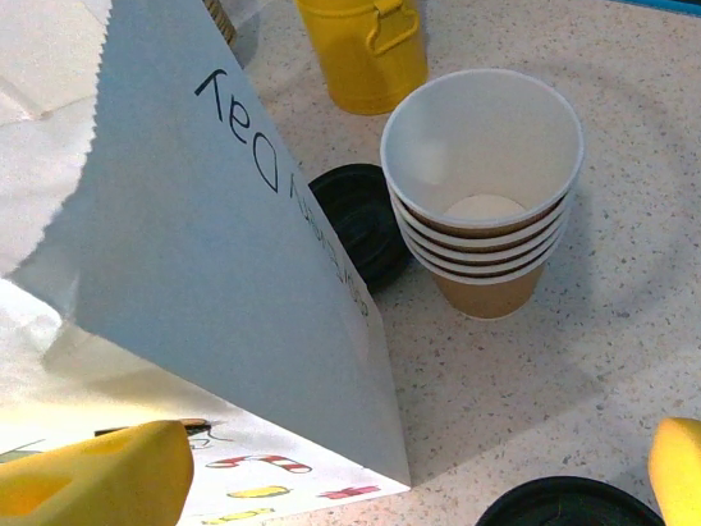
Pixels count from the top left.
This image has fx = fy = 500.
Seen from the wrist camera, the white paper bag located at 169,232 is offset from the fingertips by 4.7 cm to the left.
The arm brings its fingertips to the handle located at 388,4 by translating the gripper 1.9 cm to the left, 7.8 cm up and 31.6 cm forward.
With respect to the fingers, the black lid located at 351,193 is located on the left.
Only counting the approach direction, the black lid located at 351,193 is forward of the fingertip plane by 27.3 cm.
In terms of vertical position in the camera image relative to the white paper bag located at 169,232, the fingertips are further down.
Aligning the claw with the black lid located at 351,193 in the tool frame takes 4.6 cm to the left and 4.4 cm down.
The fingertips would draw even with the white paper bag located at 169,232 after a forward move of 1.8 cm.
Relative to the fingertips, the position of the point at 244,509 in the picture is lower.
